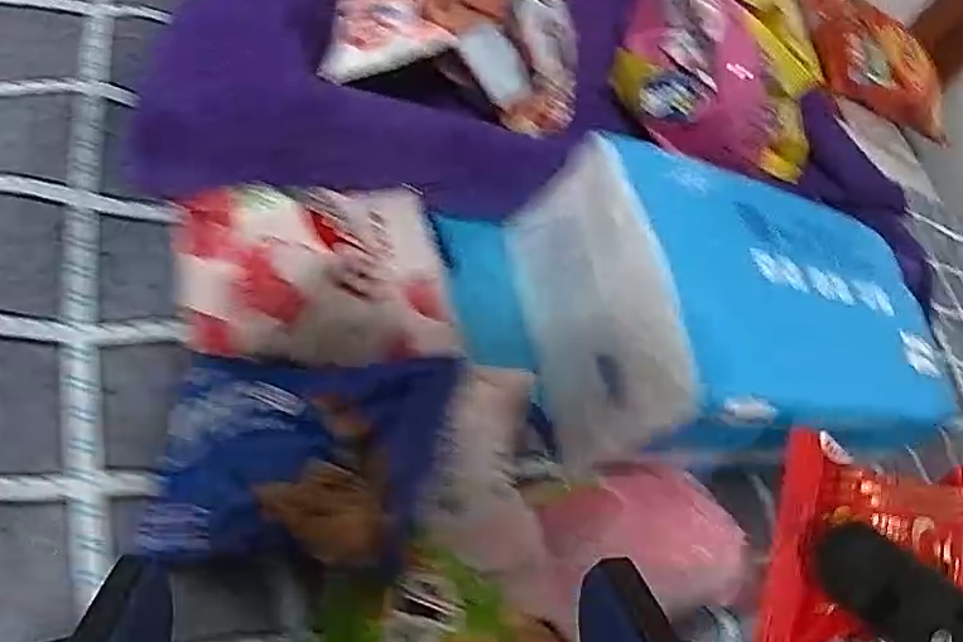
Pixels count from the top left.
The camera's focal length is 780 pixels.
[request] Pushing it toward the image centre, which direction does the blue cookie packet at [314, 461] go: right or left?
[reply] right
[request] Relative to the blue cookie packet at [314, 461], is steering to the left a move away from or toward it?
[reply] toward
